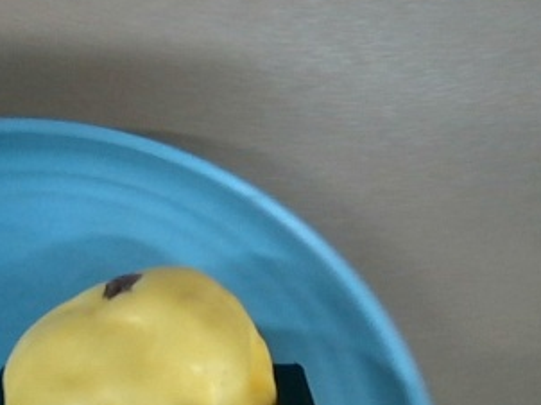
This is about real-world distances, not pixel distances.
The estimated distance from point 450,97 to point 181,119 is 67 mm.
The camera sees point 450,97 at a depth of 177 mm.
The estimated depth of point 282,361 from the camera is 177 mm.
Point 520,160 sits 182 mm from the camera.
